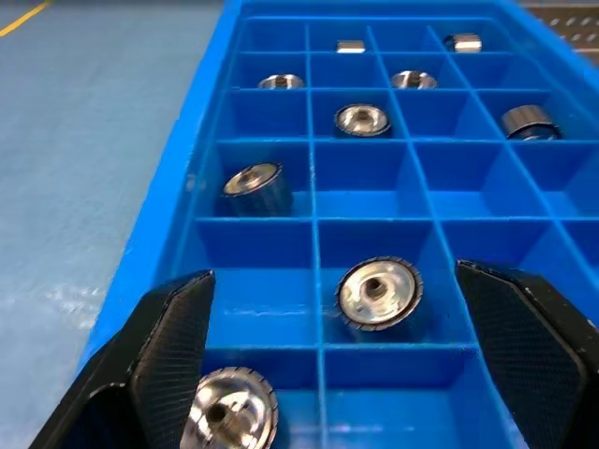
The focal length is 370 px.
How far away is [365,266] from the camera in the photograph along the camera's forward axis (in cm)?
15.8

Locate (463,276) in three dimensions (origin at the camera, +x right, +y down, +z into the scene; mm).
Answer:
(45, 13, 102)

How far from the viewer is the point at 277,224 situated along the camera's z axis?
16.3cm

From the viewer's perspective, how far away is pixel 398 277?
14.9 cm

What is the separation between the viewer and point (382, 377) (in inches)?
5.47

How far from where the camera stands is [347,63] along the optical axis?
279 mm

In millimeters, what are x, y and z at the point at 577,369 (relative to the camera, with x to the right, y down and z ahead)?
(46, 23, 60)

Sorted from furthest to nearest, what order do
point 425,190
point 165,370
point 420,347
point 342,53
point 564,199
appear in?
point 342,53 > point 564,199 > point 425,190 > point 420,347 > point 165,370

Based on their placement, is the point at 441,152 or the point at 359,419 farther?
the point at 441,152

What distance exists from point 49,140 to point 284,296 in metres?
0.237

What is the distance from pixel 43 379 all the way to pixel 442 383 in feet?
0.553

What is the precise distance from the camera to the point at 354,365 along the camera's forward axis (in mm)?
133

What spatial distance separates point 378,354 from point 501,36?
0.298 m

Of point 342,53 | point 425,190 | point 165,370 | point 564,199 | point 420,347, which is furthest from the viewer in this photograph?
point 342,53

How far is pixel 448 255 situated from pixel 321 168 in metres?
0.091

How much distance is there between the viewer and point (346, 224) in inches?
6.43

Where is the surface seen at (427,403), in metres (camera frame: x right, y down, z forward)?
(0.049, 0.068, 0.141)

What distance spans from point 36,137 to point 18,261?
0.431 feet

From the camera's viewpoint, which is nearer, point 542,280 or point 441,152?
point 542,280

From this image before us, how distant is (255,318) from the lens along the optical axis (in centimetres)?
16.7

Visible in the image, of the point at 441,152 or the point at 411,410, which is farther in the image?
the point at 441,152

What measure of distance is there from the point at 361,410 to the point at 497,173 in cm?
14.7

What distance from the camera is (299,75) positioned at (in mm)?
283
